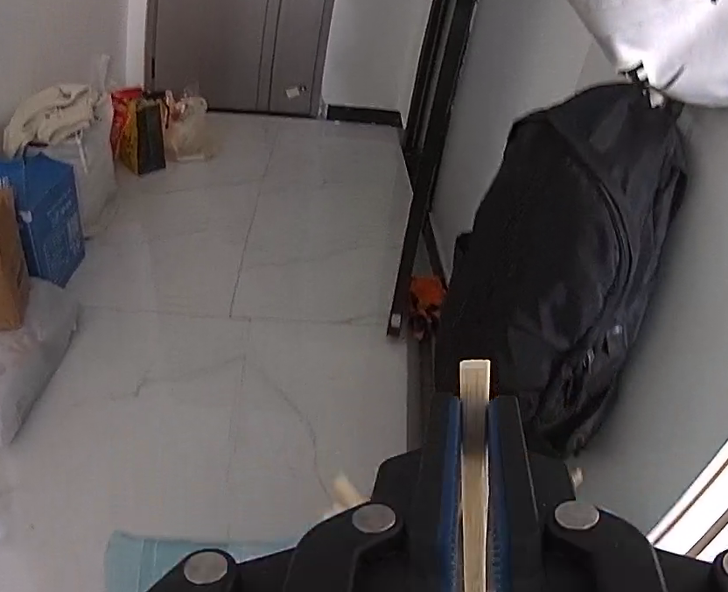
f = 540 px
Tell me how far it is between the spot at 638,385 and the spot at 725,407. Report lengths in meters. 0.143 meters
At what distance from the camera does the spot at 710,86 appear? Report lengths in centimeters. 33.4 centimeters
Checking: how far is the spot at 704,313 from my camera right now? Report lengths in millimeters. 421 millimeters
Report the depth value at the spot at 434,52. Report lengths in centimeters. 194.7 centimeters
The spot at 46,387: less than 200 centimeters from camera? yes
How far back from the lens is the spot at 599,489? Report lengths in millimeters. 584 millimeters
